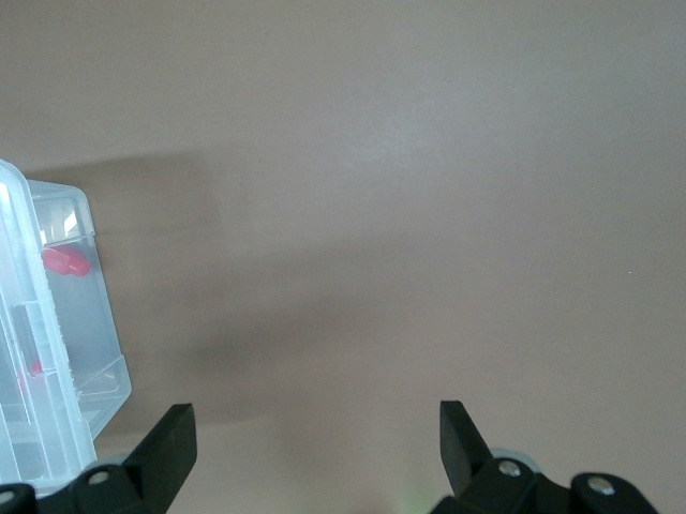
the box at <65, 384> from gripper fingertips = 428 millimeters
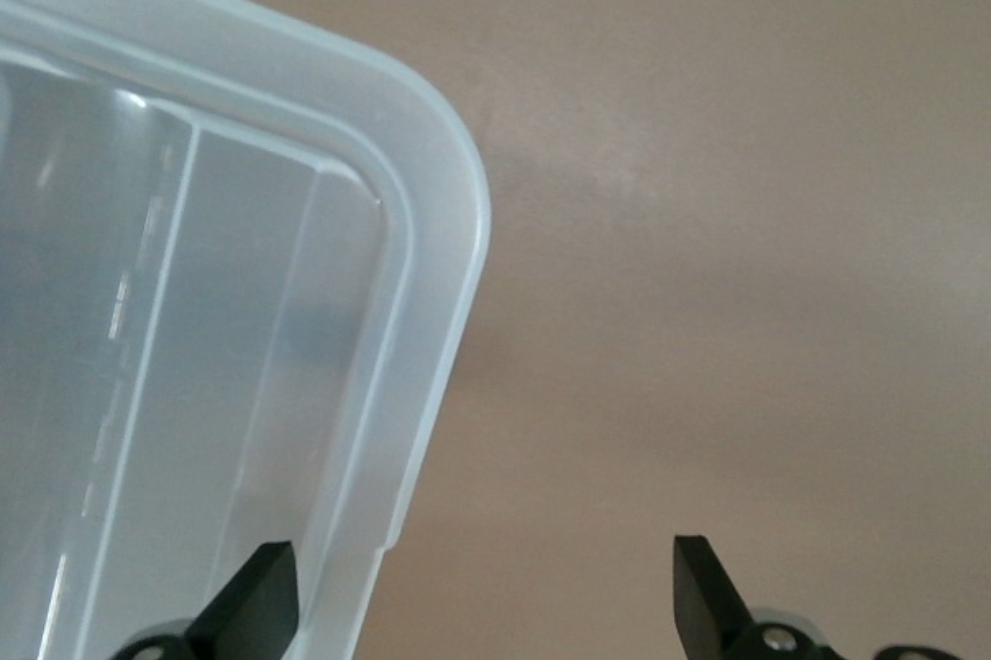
the lid at <246, 204> from gripper fingertips = 180 millimeters
